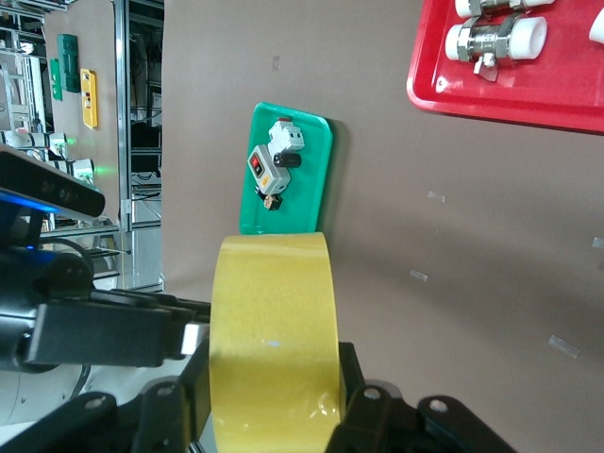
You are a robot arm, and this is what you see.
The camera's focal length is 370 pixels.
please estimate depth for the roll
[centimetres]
~14.8 cm

